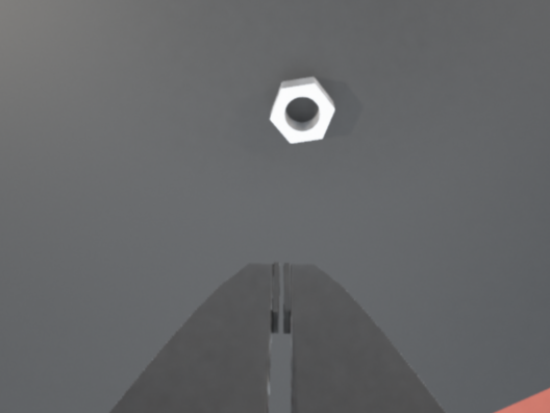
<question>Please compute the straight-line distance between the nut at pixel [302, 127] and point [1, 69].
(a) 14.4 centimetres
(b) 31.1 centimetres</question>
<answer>(a)</answer>
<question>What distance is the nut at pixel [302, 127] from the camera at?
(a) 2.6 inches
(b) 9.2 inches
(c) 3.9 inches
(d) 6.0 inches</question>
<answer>(b)</answer>
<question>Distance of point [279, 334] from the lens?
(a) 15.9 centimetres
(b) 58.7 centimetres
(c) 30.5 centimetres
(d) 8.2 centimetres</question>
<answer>(c)</answer>
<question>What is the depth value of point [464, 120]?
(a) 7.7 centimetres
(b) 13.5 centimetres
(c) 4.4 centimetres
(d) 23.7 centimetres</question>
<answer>(d)</answer>
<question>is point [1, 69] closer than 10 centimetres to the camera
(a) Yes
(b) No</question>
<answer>(b)</answer>
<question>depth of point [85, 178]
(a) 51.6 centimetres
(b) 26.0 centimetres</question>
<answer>(b)</answer>
